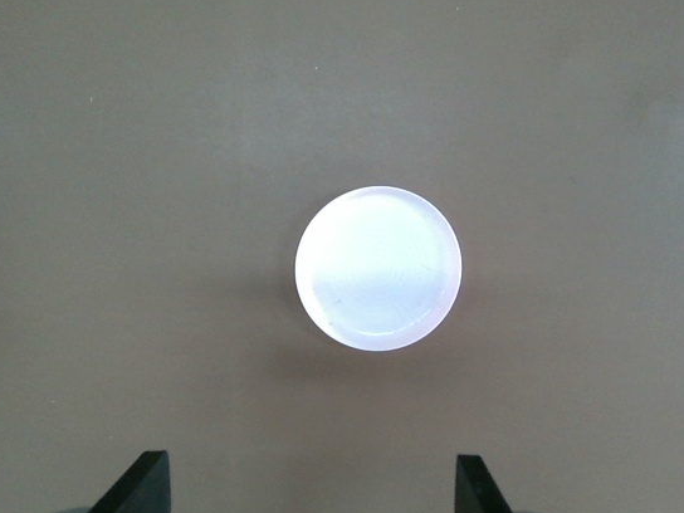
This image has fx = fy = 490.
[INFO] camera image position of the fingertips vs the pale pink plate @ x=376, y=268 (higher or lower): lower
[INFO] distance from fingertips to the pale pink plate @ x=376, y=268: 0.402 m
